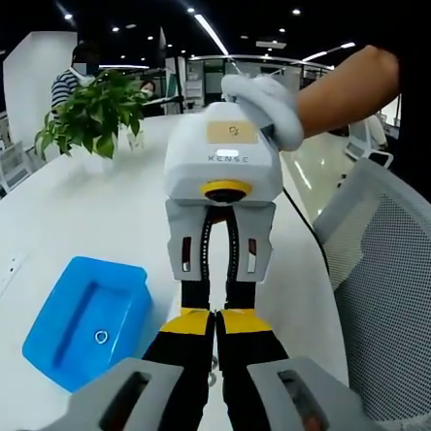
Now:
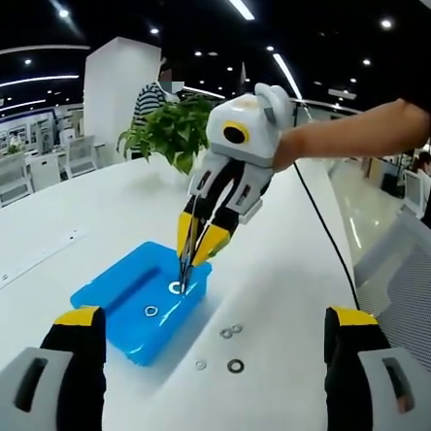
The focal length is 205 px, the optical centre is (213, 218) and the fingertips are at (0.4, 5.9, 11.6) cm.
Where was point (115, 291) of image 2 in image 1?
[60, 327]
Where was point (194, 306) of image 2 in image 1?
[144, 318]
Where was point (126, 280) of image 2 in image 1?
[68, 308]
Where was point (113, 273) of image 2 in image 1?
[52, 304]
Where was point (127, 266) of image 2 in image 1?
[64, 291]
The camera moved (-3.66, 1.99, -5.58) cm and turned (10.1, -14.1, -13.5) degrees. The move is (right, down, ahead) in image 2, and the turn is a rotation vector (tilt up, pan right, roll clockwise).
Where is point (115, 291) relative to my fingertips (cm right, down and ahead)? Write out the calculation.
Same point in image 1: (60, 327)
Lens distortion: too large to triangulate
Estimated depth ≈ 26.3 cm
Right of the camera ≈ -14.5 cm
Down from the camera ≈ 10.8 cm
From the fingertips = (right, down, depth) − fingertips = (-14.5, 10.8, 26.3) − (0.4, 5.9, 11.6) = (-14.9, 4.9, 14.7) cm
Between the fingers? no
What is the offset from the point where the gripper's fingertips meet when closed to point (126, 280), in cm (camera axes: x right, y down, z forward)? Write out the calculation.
Same point in image 1: (68, 308)
Lens distortion: too large to triangulate
Estimated depth ≈ 28.3 cm
Right of the camera ≈ -13.3 cm
Down from the camera ≈ 9.4 cm
From the fingertips = (right, down, depth) − fingertips = (-13.3, 9.4, 28.3) − (0.4, 5.9, 11.6) = (-13.7, 3.5, 16.7) cm
Between the fingers? no
